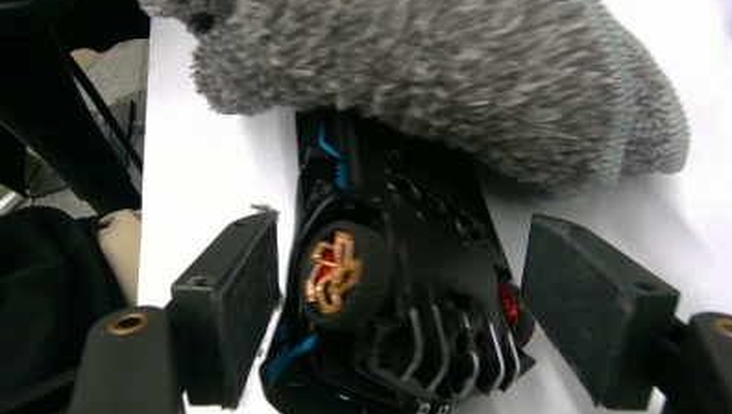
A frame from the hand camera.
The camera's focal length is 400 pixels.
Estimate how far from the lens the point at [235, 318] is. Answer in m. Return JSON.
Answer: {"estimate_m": 0.069}
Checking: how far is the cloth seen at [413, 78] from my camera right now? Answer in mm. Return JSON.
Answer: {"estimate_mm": 111}
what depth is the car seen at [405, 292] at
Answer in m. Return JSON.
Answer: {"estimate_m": 0.093}
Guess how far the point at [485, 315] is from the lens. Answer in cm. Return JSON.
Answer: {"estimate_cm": 10.5}
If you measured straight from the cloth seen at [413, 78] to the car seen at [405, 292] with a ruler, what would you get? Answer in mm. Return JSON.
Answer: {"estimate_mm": 58}
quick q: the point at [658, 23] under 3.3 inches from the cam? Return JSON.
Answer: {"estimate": false}
